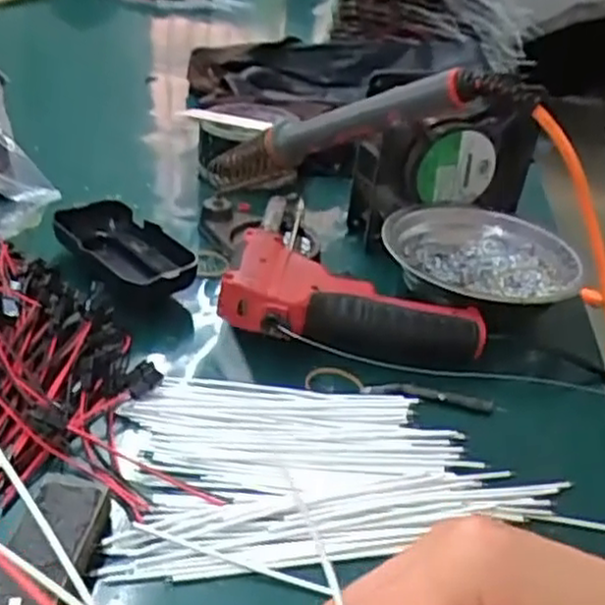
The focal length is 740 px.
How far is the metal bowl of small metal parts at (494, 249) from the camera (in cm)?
49.4
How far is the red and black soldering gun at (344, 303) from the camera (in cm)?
44.8
